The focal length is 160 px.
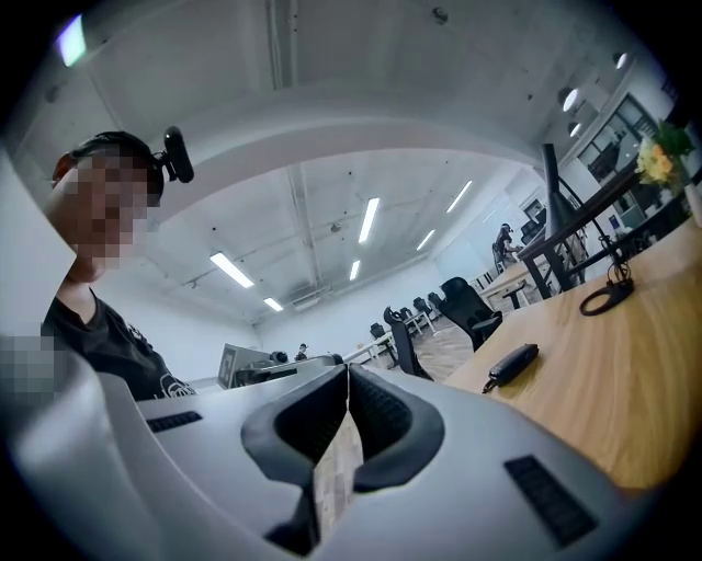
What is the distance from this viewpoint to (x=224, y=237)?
2.346m

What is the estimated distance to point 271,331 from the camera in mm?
5181

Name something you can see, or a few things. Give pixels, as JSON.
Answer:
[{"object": "telephone", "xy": [513, 363]}]

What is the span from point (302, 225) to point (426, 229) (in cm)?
476.3

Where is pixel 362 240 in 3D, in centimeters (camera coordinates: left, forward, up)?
(-25.4, 358.2, 92.0)

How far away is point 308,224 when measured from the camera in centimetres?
319.6

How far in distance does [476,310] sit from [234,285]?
4.561 m

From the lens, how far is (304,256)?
4125mm

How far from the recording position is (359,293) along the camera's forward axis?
18.536 feet

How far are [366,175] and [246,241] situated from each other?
2656 mm

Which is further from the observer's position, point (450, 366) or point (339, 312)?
point (339, 312)

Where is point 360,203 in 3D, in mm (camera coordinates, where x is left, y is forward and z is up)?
(-214, 3587, 1815)

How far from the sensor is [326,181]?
271.1 centimetres

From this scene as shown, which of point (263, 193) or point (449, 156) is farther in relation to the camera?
point (449, 156)

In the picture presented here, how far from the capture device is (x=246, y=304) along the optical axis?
4.383m

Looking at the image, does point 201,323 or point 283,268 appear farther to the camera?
point 283,268

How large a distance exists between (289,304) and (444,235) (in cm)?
612.4

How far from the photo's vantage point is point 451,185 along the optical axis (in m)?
4.334
